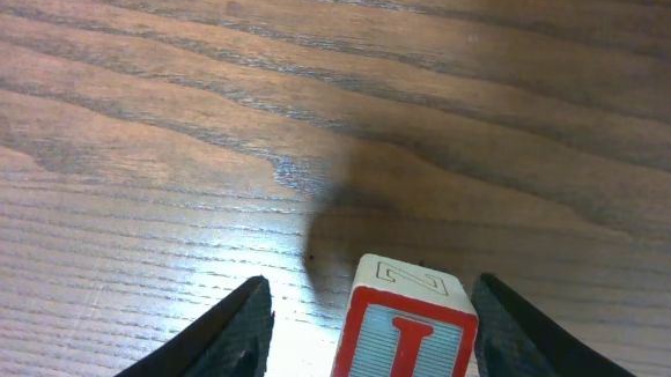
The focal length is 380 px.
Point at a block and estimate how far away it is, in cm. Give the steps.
Pixel: (410, 329)
Endpoints: (346, 313), (472, 343)
Span in pixels = √((472 - 346)² + (343 - 313)²) = 130 px
Real span ≈ 2.9 cm
Depth = focal length × real span / span in pixels = 380 × 2.9 / 130 = 8.5 cm
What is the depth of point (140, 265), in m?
0.121
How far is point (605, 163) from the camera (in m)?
0.112
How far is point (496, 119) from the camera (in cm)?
11.4
